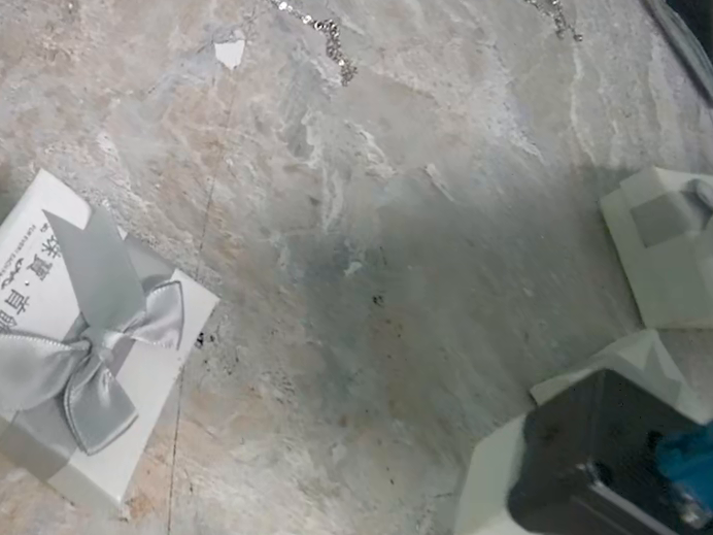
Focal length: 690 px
**Question:** Looking at this photo, is the grey bow at 61,349 or the spot at pixel 475,4 farther from where the picture was taken?
**Answer:** Farther: the spot at pixel 475,4

**Question:** Looking at this photo, is the spot at pixel 141,431 or the spot at pixel 626,498 farther from where the picture was taken?
**Answer:** Farther: the spot at pixel 141,431

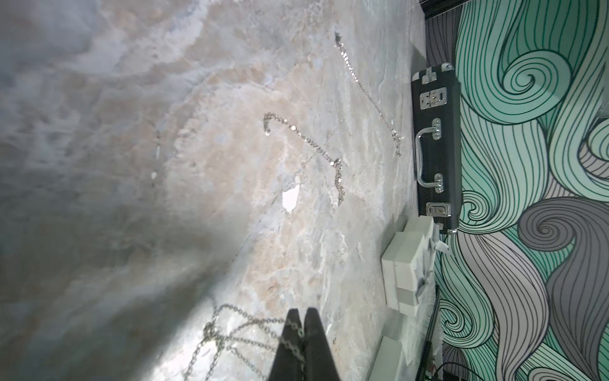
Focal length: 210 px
**Question:** Looking at this photo, is the black case at 435,148 or the spot at pixel 416,242 farther from where the picture was taken?
**Answer:** Farther: the black case at 435,148

**Question:** Looking at this photo, is the spot at pixel 324,60 or the spot at pixel 96,161 farther from where the picture was taken?
**Answer:** Farther: the spot at pixel 324,60

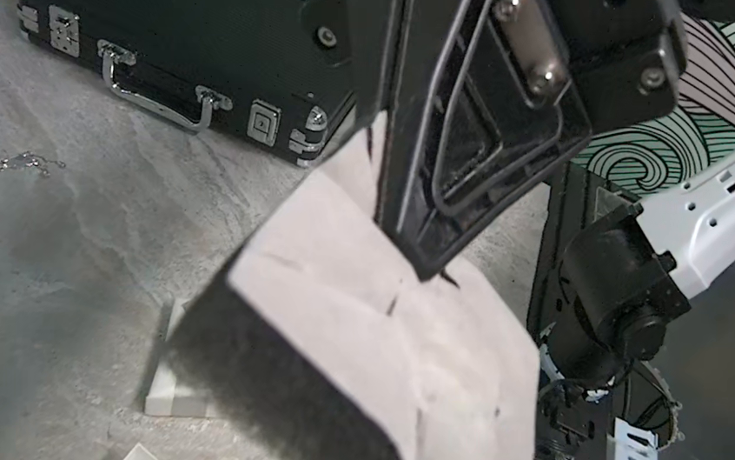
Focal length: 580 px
**Question:** Looking at this photo, is the spot at pixel 305,76 or the spot at pixel 491,6 farther from where the picture was taken?
**Answer:** Farther: the spot at pixel 305,76

**Question:** Looking at this photo, is the closed black case at 187,26 or the spot at pixel 379,85 farther from where the picture was taken?
**Answer:** Farther: the closed black case at 187,26

